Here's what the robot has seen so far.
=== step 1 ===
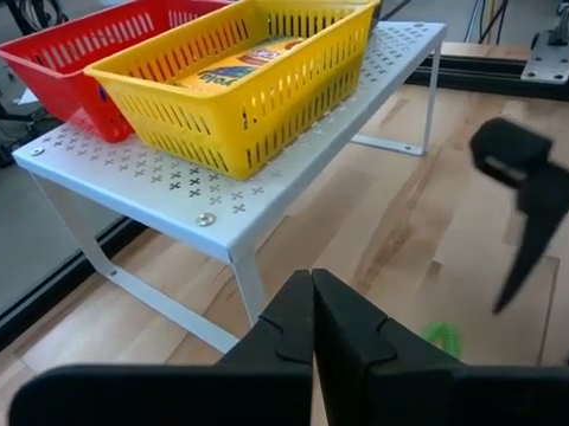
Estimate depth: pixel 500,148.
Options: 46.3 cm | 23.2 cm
23.2 cm
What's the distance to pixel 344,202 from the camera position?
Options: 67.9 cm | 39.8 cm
39.8 cm
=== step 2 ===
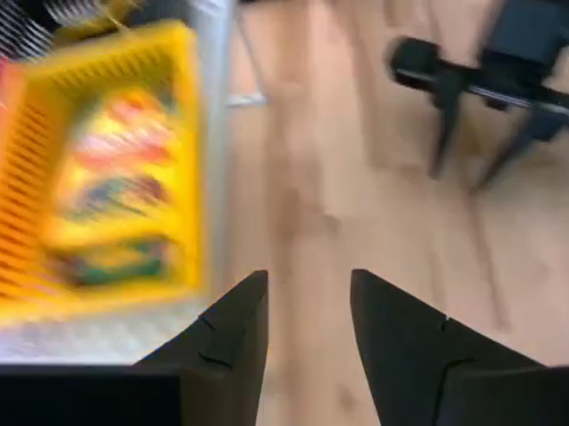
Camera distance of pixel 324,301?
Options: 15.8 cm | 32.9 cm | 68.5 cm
32.9 cm
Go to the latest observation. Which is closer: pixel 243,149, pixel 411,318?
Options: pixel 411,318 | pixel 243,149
pixel 411,318
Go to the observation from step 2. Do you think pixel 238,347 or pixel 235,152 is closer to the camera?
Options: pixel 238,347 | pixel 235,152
pixel 238,347
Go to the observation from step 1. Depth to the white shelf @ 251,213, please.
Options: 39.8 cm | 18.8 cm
18.8 cm
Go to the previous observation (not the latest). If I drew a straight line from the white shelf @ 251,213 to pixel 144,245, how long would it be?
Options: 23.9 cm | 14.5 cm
23.9 cm
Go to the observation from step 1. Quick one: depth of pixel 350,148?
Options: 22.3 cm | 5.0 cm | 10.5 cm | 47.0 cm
47.0 cm
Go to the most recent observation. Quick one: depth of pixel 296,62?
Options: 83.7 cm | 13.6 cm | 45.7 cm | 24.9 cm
45.7 cm
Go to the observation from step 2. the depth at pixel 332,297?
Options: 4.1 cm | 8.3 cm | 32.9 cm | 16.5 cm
32.9 cm
